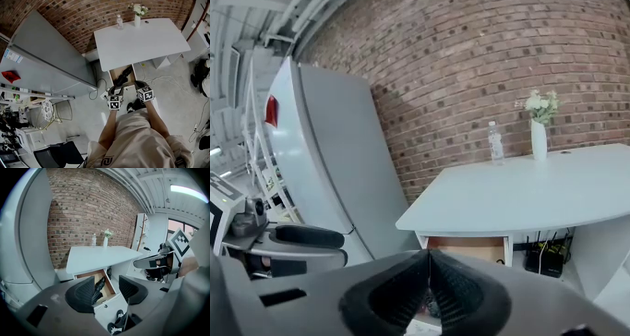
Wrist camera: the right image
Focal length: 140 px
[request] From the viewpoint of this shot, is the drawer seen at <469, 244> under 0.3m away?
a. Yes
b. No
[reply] b.
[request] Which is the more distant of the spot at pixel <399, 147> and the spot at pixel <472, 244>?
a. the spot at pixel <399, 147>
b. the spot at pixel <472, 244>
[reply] a.
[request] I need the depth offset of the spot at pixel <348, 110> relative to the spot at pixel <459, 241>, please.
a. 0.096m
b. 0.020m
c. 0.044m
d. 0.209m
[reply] d.
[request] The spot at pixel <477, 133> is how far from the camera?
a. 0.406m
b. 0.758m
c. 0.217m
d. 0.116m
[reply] b.
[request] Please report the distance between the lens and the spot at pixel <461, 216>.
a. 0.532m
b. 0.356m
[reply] b.
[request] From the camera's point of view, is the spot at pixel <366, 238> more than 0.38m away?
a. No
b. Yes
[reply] b.
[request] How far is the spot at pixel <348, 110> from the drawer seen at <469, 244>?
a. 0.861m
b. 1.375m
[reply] a.
